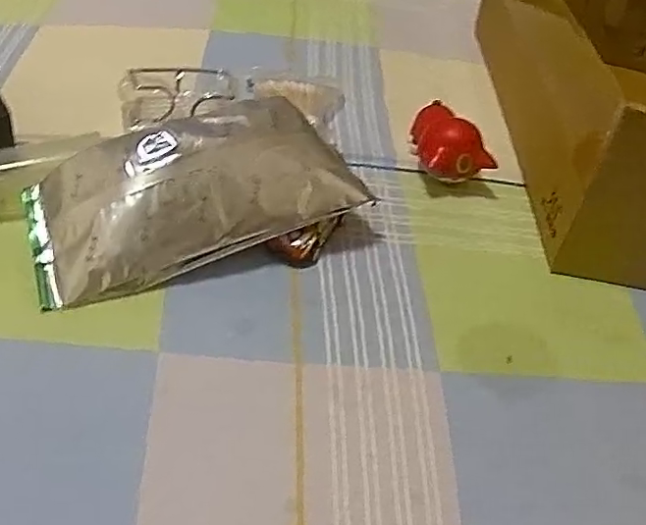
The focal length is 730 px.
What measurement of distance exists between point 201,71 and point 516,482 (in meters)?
0.34

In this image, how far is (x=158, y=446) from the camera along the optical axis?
319 millimetres

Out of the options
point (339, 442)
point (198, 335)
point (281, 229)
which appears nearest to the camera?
point (339, 442)

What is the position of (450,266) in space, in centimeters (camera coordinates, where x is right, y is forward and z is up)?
(7.7, 44.2, -0.1)

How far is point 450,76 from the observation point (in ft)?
2.02

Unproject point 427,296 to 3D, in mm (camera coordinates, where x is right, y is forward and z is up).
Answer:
(60, 420, -19)

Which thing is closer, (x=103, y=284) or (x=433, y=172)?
(x=103, y=284)

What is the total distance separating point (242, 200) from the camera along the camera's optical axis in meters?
0.39

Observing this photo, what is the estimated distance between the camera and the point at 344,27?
645 millimetres

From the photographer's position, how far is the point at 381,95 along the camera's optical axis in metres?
0.57

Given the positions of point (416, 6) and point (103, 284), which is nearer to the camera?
point (103, 284)

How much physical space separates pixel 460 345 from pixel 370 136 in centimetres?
19.3

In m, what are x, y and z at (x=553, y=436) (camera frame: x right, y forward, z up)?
(0.122, 0.363, -0.087)

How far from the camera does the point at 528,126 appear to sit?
523mm

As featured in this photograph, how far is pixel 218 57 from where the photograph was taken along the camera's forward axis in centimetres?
57.5

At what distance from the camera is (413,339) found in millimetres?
394

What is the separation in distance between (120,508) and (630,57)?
2.151ft

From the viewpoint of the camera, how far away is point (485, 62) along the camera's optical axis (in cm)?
64.3

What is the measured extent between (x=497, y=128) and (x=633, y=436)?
282 millimetres

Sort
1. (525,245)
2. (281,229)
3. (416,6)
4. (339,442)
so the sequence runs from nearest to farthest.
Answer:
(339,442), (281,229), (525,245), (416,6)

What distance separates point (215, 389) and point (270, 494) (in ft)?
0.20

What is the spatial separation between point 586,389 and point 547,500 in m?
0.08

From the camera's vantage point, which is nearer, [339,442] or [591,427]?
[339,442]
